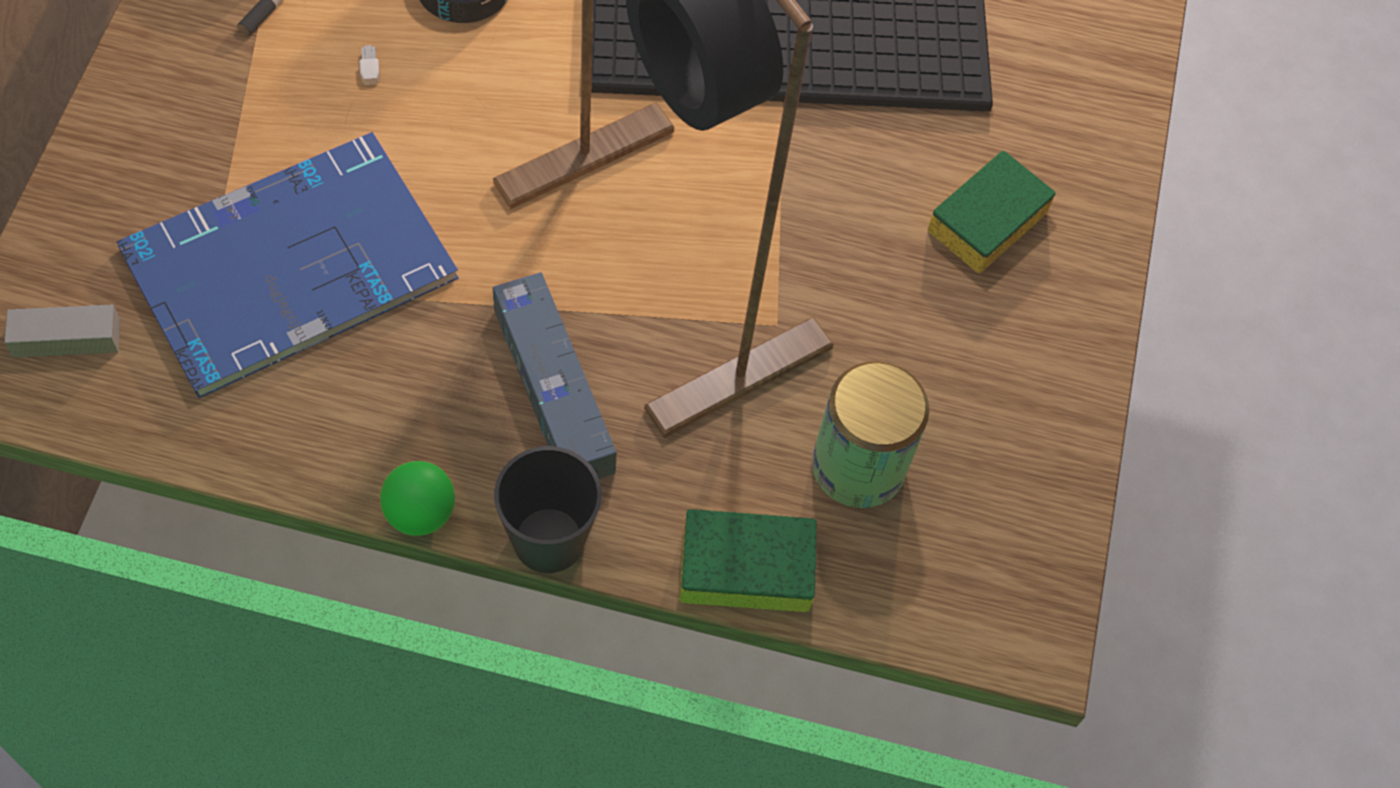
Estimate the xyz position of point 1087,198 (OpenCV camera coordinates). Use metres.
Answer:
(0.332, -0.168, 1.524)

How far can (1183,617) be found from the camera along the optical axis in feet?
6.78

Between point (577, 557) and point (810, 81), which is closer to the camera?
point (577, 557)

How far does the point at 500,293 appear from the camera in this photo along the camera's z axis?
4.579 ft

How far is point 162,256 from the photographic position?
55.87 inches

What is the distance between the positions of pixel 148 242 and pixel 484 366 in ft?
0.95

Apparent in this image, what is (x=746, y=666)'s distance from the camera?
200.4cm

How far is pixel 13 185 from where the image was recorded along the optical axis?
1656 mm

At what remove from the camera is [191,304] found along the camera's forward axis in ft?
4.60

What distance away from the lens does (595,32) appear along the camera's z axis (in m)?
1.55

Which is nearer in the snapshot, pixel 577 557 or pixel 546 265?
pixel 577 557

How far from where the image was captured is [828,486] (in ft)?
4.46

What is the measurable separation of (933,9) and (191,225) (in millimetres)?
670

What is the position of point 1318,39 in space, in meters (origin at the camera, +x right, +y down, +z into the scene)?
(0.865, -0.496, 2.482)

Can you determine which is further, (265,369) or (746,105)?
(265,369)

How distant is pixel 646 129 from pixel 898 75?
22.9 cm

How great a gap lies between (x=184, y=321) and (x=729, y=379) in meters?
0.43
